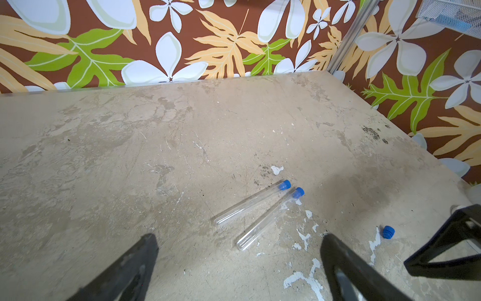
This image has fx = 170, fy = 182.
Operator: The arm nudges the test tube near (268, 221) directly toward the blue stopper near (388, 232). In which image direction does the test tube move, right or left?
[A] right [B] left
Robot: A
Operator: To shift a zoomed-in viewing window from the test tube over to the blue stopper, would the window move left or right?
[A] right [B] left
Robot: A
